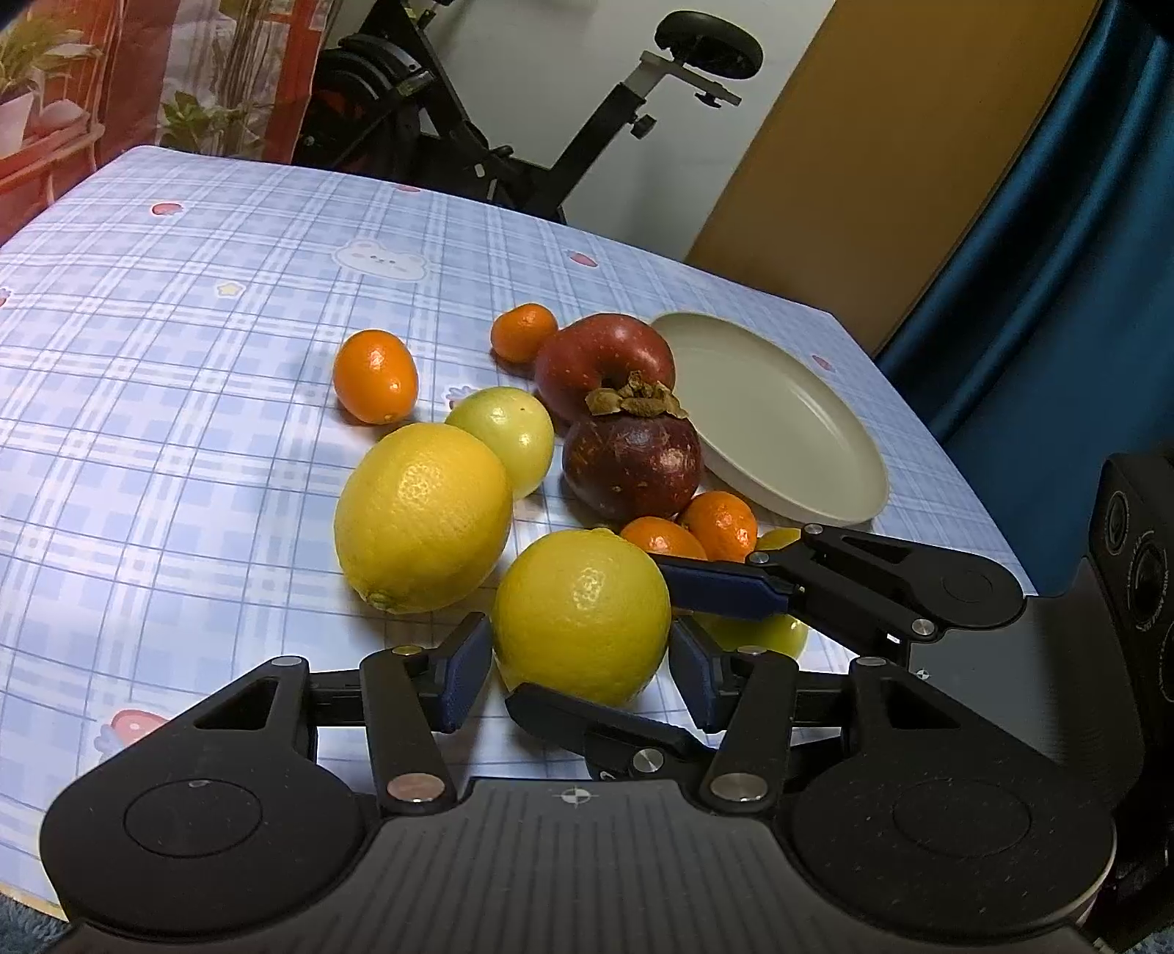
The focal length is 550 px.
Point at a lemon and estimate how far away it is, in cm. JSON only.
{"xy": [422, 514], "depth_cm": 15.1}
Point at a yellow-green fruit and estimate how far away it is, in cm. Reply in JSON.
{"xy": [507, 419], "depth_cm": 20.4}
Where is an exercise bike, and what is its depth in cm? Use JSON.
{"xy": [385, 74], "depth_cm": 85.3}
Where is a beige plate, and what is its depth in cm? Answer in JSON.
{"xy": [780, 435], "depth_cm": 36.0}
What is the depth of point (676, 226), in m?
1.255
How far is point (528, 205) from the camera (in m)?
1.032
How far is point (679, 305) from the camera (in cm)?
46.0
